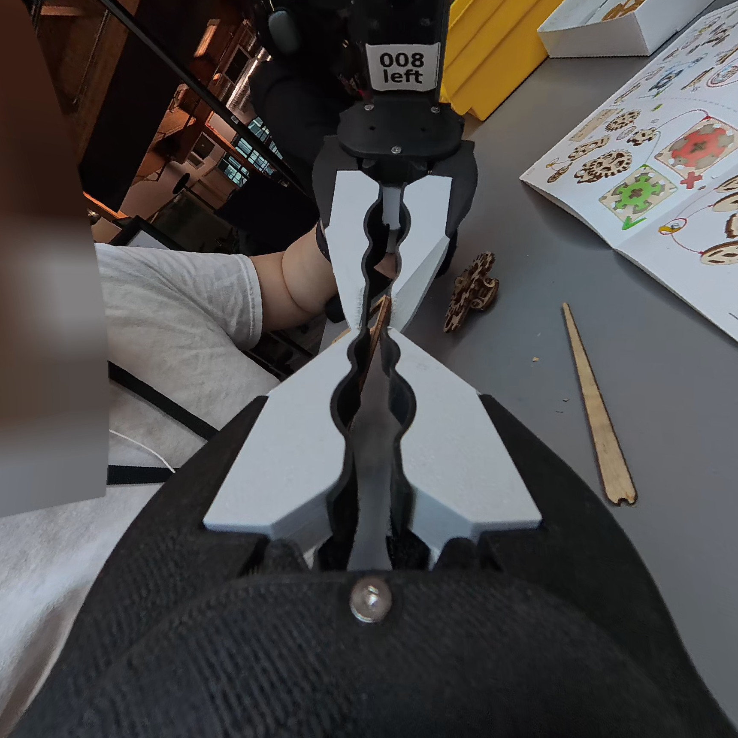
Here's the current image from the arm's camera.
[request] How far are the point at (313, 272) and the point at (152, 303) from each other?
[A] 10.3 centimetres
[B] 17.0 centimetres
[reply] [B] 17.0 centimetres
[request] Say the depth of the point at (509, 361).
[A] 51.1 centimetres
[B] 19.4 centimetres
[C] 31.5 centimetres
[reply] [B] 19.4 centimetres
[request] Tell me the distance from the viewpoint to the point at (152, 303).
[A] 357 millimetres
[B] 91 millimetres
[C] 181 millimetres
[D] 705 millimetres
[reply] [A] 357 millimetres
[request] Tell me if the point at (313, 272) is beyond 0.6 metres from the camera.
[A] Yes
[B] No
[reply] [B] No
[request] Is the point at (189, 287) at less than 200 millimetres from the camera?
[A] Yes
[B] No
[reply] [B] No
